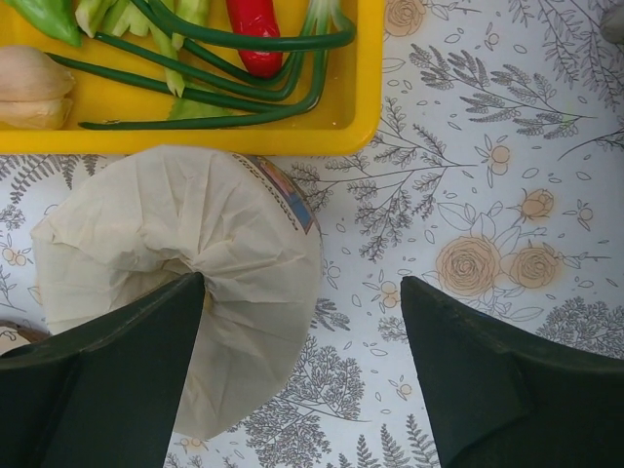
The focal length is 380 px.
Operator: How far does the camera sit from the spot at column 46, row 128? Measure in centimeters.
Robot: I'd estimate 22.9 centimeters.
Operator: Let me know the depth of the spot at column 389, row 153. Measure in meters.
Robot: Depth: 0.238 meters.
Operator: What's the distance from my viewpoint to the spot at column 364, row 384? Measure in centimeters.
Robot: The camera is 26.1 centimeters from the spot at column 364, row 384.
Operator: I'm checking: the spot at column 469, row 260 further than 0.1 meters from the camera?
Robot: yep
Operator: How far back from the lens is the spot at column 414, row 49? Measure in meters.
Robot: I'd say 0.228 meters.
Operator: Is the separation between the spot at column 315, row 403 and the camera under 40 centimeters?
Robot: yep
